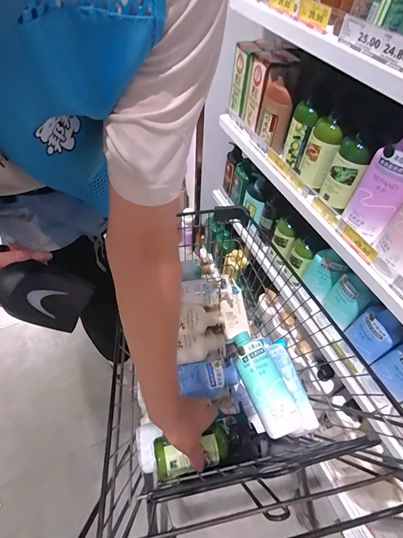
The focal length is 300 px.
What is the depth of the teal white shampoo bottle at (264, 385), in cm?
63.9
